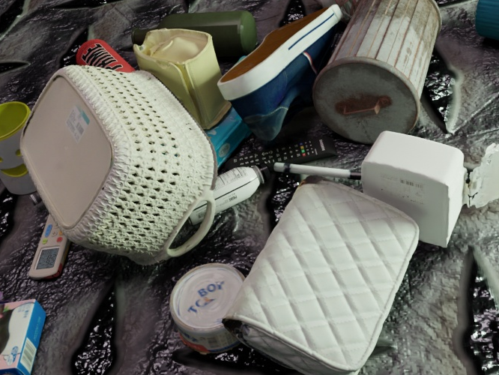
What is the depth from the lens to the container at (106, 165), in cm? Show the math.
Edges: (140, 70), (140, 264)
True span across the line of sight ~ 22.8 cm
Span in the image = 264 - 70 = 194 px
Focal length ~ 690 px
Depth = focal length * true span / span in the image = 690 * 22.8 / 194 = 81.1 cm
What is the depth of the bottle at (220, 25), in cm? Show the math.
Edges: (131, 38), (256, 33)
True span across the line of sight ~ 20.3 cm
Span in the image = sqrt((256 - 131)**2 + (38 - 33)**2) = 125 px
Depth = focal length * true span / span in the image = 690 * 20.3 / 125 = 112.1 cm
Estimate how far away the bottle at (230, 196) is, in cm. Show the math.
Edges: (189, 217), (264, 180)
True span across the line of sight ~ 10.3 cm
Span in the image = sqrt((264 - 189)**2 + (217 - 180)**2) = 84 px
Depth = focal length * true span / span in the image = 690 * 10.3 / 84 = 84.6 cm
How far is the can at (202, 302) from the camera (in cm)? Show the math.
Edges: (208, 263), (208, 354)
True span across the line of sight ~ 9.4 cm
Span in the image = 354 - 263 = 91 px
Depth = focal length * true span / span in the image = 690 * 9.4 / 91 = 71.3 cm
